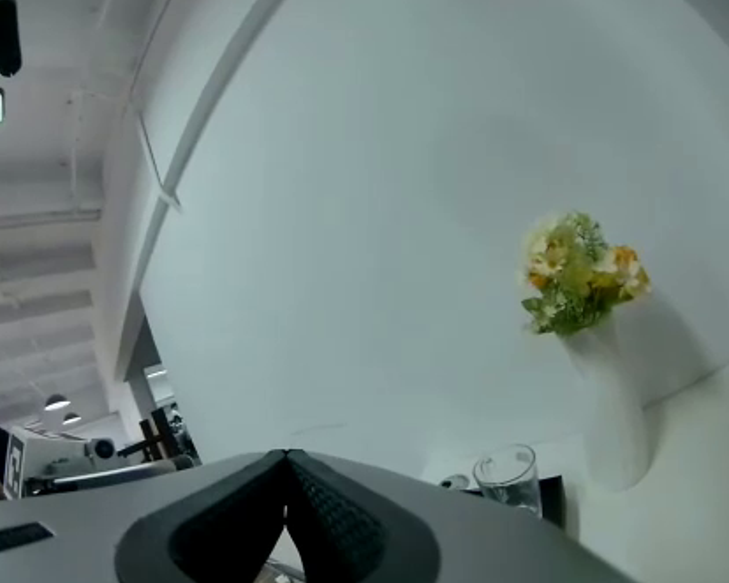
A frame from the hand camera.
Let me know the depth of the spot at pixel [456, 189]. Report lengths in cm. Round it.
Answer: 51
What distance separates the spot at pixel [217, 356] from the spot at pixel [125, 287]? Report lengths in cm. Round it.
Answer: 141
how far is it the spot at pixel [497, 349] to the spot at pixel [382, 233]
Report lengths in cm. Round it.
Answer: 33
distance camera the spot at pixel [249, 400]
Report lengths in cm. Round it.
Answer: 92
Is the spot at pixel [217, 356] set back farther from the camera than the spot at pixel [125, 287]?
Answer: no
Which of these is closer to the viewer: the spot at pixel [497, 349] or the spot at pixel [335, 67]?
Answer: spot at pixel [497, 349]
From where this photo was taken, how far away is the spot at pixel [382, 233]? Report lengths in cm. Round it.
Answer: 59
